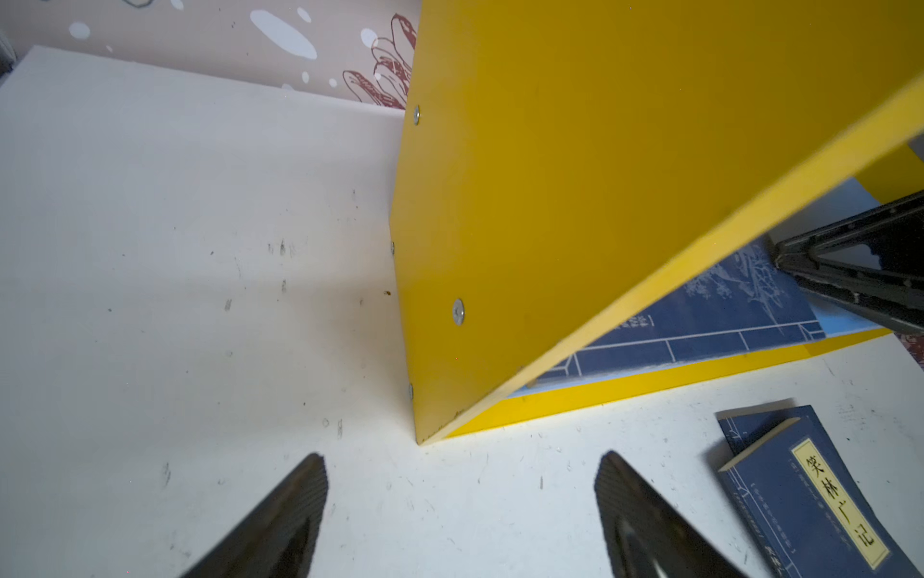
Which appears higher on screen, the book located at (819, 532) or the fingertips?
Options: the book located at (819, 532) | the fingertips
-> the fingertips
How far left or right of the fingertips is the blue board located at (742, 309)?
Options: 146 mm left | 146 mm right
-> 146 mm right
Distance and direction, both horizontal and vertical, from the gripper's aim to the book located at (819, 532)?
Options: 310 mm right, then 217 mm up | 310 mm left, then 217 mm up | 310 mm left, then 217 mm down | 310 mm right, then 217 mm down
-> 310 mm right, then 217 mm down
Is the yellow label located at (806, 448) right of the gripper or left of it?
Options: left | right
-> right
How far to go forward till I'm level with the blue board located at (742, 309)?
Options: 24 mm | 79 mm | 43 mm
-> 79 mm
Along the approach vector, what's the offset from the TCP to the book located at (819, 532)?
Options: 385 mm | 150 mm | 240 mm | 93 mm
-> 93 mm
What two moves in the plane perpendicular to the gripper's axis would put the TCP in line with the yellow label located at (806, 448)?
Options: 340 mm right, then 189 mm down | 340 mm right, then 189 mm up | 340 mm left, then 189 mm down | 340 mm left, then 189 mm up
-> 340 mm right, then 189 mm down
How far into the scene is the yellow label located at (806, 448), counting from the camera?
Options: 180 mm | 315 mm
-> 315 mm
